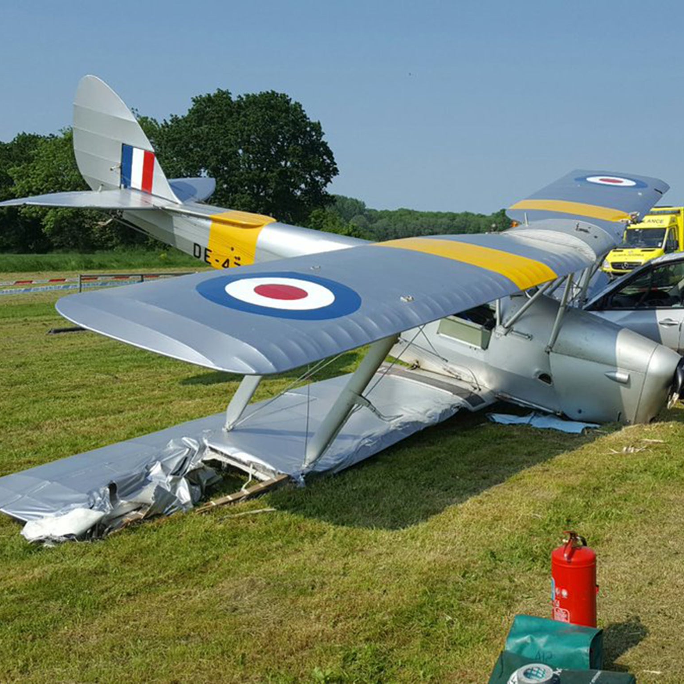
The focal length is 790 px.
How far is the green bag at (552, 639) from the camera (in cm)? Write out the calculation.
Opposite edges: (507, 634), (602, 653)
Real size ≈ 37.8 cm
Size in the image = √((602 − 507)² + (653 − 634)²) = 97 px
Depth = focal length × real size ÷ size in the image = 790 × 37.8 ÷ 97 = 307.9 cm
